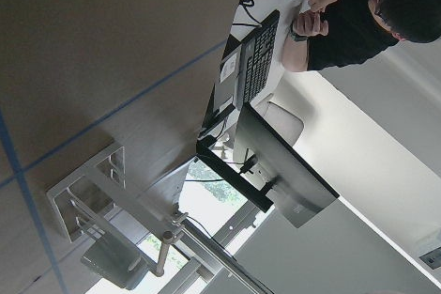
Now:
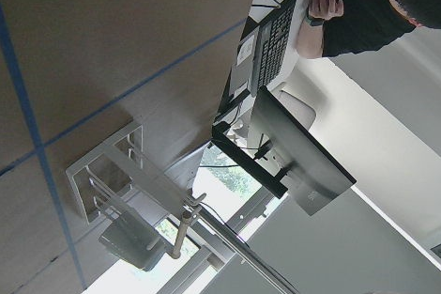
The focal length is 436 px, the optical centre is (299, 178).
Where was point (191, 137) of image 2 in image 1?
[175, 154]
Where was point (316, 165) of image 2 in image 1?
[300, 180]
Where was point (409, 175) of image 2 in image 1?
[397, 184]
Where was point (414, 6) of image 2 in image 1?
[397, 21]
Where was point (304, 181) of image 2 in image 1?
[289, 195]
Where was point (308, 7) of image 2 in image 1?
[292, 23]
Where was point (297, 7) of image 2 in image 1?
[281, 23]
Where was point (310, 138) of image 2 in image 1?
[293, 153]
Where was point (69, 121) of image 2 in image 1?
[49, 146]
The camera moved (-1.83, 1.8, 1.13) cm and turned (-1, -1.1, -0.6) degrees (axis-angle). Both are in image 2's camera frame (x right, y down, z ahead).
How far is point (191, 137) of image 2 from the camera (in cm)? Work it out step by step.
Match in image 1: (175, 154)
Lens distortion: small
Corrected for the turn = (175, 154) rotated by (1, 1.1, 0.6) degrees = (184, 145)
Parallax in y = 145 − 137 = 8 px, too small to triangulate
Depth by eye ≈ 98.8 cm
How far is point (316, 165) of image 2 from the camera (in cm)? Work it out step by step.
Match in image 1: (300, 180)
Lens distortion: small
Corrected for the turn = (300, 180) rotated by (1, 1.1, 0.6) degrees = (308, 172)
Parallax in x = 308 − 316 = -8 px, too small to triangulate
Depth by eye ≈ 107.7 cm
